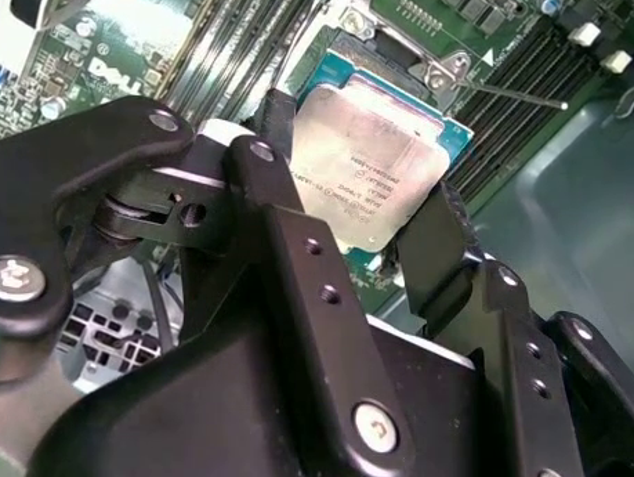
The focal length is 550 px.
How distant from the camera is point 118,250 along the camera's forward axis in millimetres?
103

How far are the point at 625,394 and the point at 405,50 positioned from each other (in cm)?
17.9

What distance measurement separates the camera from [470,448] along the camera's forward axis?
0.08 meters

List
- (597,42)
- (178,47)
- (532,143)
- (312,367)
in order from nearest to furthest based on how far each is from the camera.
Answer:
(312,367), (597,42), (178,47), (532,143)

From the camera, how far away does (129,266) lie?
0.34 m

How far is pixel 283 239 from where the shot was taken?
0.09m

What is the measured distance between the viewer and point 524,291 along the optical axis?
125 mm

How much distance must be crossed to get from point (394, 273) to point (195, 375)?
0.785ft

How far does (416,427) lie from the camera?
0.08m

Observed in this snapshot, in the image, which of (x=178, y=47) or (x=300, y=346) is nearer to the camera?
(x=300, y=346)

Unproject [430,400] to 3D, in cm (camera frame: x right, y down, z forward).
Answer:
(1.7, 2.5, 8.5)

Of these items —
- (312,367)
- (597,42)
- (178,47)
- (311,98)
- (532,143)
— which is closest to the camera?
(312,367)

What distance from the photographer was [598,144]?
0.24 meters

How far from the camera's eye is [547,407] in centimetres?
8.7

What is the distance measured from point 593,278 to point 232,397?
0.18 meters

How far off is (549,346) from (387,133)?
66mm

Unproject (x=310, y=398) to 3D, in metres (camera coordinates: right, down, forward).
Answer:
(-0.001, 0.019, 0.067)

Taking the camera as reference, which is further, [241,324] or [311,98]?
[311,98]

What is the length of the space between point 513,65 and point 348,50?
0.246ft

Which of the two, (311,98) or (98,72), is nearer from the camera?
(311,98)

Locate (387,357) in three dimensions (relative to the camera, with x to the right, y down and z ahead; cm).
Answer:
(1.1, 1.9, 8.8)

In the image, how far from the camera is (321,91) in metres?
0.14

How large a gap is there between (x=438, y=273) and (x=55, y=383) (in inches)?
3.73
